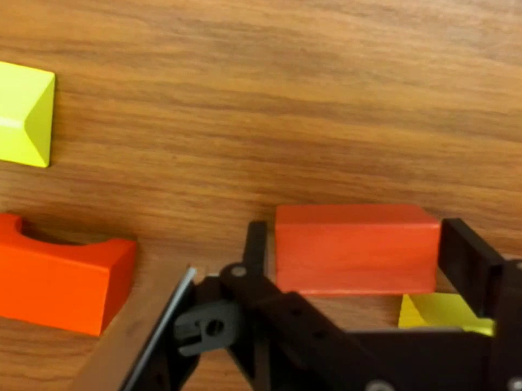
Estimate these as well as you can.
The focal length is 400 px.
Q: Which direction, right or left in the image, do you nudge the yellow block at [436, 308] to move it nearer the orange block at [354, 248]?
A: left
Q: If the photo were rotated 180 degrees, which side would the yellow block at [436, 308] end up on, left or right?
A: left
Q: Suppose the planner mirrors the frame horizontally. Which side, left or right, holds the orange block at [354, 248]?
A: left
